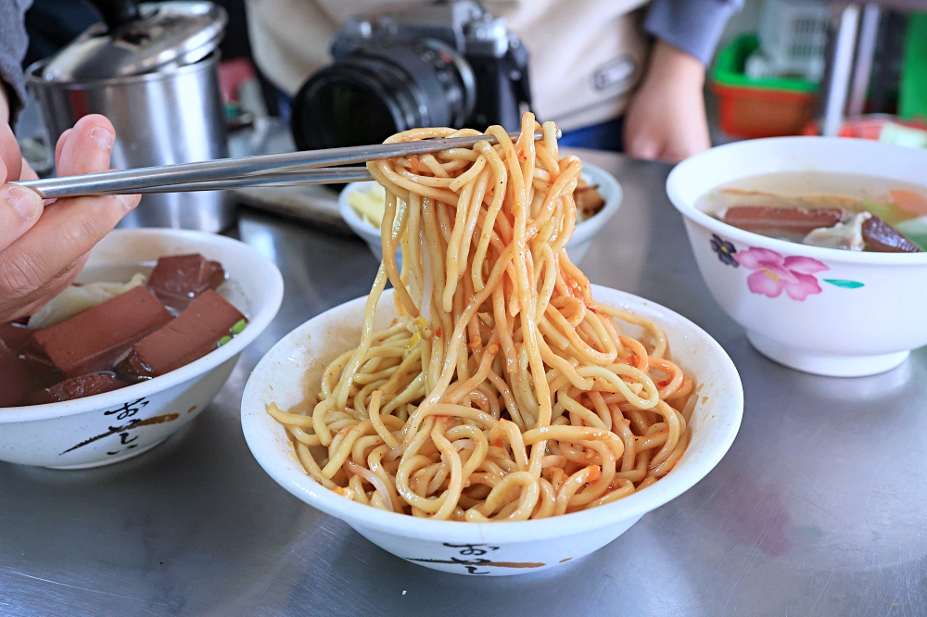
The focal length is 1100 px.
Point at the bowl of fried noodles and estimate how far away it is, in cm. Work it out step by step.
Position in the image: (490, 377)
Edge pixels: (260, 362), (742, 399)
Apparent span = √((742 − 260)² + (399 − 362)²) = 483 px
Real span ≈ 16.8 cm
Depth = focal length × real span ÷ apparent span = 1100 × 16.8 ÷ 483 = 38.3 cm
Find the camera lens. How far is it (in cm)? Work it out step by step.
Position in the image: (383, 94)
Edge pixels: (292, 119), (472, 72)
Apparent span = √((472 − 292)² + (119 − 72)²) = 186 px
Real span ≈ 10.4 cm
Depth = focal length × real span ÷ apparent span = 1100 × 10.4 ÷ 186 = 61.5 cm
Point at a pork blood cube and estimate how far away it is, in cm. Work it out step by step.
Position in the image: (101, 332)
Edge pixels: (49, 356), (162, 306)
Apparent span = √((162 − 49)² + (356 − 306)²) = 124 px
Real span ≈ 4.8 cm
Depth = focal length × real span ÷ apparent span = 1100 × 4.8 ÷ 124 = 42.6 cm
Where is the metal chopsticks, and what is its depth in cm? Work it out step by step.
Position in the image: (247, 171)
Edge pixels: (14, 182), (559, 134)
Apparent span = √((559 − 14)² + (182 − 134)²) = 547 px
Real span ≈ 17.9 cm
Depth = focal length × real span ÷ apparent span = 1100 × 17.9 ÷ 547 = 36.0 cm
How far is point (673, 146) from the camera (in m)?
0.778
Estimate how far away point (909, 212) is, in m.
0.471
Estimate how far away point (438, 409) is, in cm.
37.5
